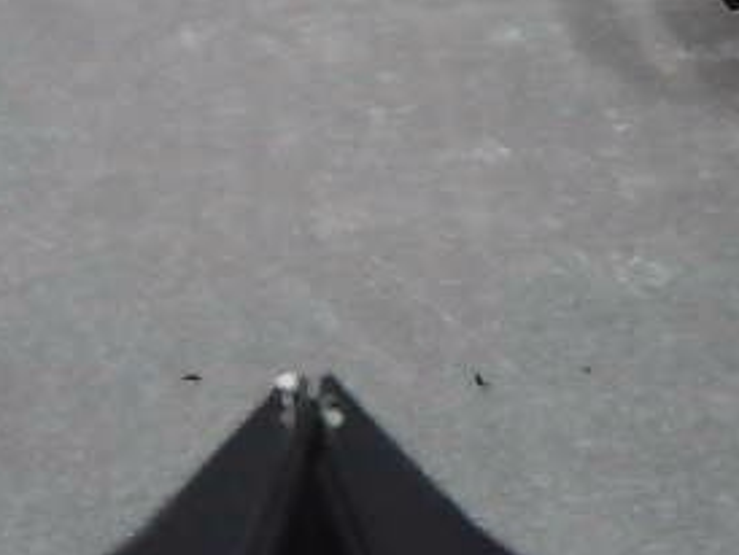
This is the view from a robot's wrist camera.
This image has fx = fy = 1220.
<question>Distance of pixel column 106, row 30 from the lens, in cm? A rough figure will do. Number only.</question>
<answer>46</answer>
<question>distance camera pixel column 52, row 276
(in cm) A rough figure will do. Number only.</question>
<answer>34</answer>
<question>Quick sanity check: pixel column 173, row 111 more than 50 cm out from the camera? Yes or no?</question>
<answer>No</answer>
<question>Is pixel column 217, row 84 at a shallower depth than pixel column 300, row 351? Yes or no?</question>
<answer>No</answer>
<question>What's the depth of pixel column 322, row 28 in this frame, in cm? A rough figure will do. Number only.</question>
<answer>46</answer>
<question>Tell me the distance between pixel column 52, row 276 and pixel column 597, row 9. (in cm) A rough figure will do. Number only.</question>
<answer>25</answer>
